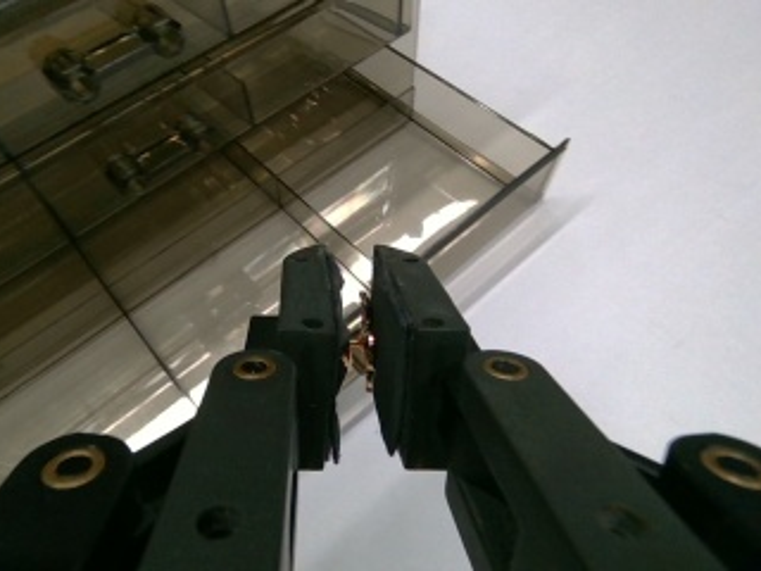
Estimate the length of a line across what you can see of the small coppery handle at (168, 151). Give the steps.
True span ≈ 3.2 cm
Endpoints: (113, 182), (207, 130)
Span in pixels = √((207 - 113)² + (182 - 130)²) = 107 px
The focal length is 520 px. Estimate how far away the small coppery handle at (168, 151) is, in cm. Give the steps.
Distance from the camera = focal length · true span / span in pixels = 520 · 3.2 / 107 = 15.6 cm
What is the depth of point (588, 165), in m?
0.21
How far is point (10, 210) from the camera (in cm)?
14.3
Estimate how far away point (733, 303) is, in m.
0.17
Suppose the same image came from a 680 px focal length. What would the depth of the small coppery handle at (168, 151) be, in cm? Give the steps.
Distance from the camera = focal length · true span / span in pixels = 680 · 3.2 / 107 = 20.3 cm
